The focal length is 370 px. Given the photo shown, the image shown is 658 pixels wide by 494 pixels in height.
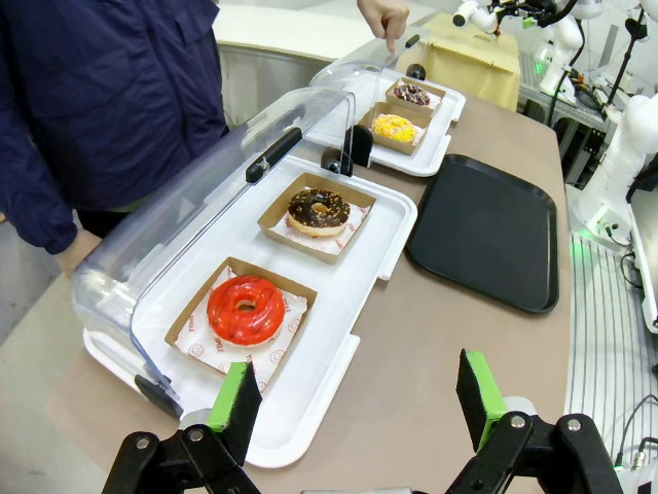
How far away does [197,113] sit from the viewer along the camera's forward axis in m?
0.627

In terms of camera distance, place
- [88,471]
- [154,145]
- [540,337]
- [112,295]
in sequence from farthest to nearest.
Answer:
[88,471], [154,145], [540,337], [112,295]

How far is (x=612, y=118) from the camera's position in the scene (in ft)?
4.882

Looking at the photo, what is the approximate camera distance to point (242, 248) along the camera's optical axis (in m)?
0.523

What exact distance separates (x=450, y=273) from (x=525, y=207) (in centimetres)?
27.0

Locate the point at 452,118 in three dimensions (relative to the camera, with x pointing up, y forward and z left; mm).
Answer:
(318, 818, -296)

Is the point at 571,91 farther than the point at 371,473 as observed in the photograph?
Yes

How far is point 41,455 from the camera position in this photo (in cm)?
94.2

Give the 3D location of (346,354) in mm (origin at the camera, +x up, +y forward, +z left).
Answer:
(-114, 408, -21)

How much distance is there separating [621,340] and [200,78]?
1.011 metres

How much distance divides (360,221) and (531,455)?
48.9 cm

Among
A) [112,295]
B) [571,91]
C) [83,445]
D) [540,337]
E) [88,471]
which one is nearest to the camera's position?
[112,295]

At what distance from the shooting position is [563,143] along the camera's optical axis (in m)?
1.802

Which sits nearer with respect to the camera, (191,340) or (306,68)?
(191,340)

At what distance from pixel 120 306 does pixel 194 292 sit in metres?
0.204

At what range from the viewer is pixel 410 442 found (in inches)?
14.35

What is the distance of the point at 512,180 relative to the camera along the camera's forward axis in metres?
0.705

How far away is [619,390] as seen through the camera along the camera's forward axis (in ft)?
1.799

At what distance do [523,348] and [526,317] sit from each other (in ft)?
0.181

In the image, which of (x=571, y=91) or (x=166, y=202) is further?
(x=571, y=91)

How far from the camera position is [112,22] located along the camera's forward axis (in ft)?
1.337

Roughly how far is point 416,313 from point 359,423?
0.169 metres

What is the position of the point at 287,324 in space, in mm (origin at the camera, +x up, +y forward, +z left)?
(-86, 440, 50)
